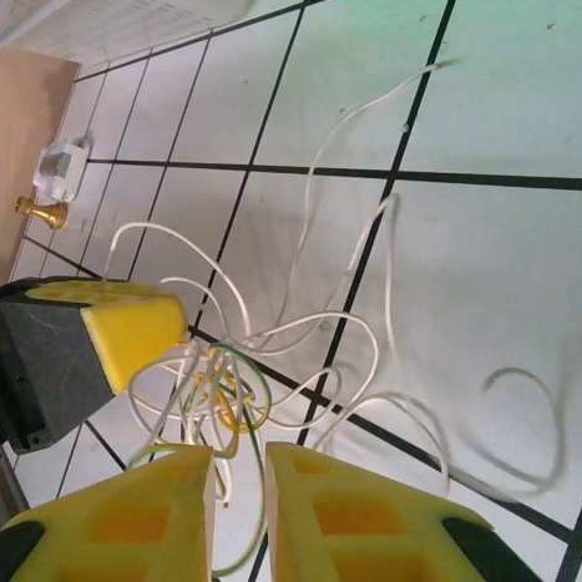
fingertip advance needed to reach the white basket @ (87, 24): 345 millimetres
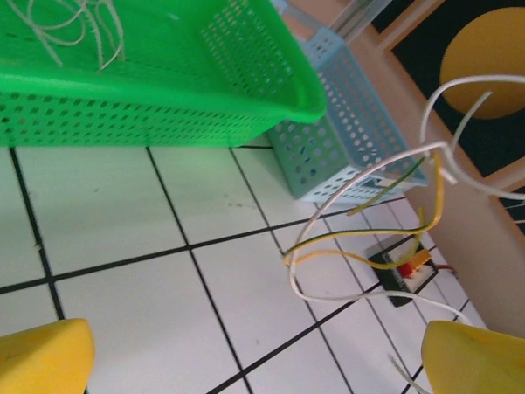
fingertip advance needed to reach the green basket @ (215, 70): 368 millimetres
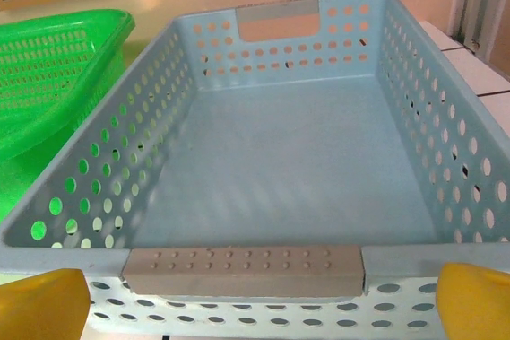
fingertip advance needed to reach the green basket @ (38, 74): 318 millimetres
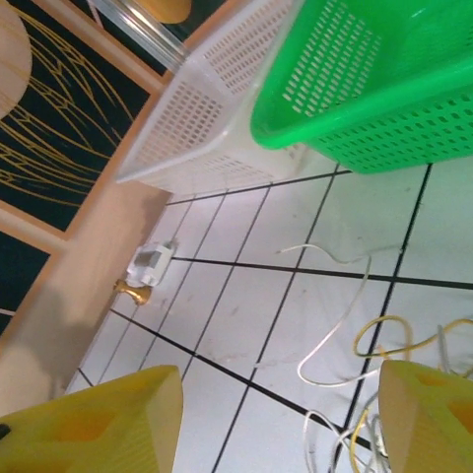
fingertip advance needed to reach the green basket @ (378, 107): 141 millimetres
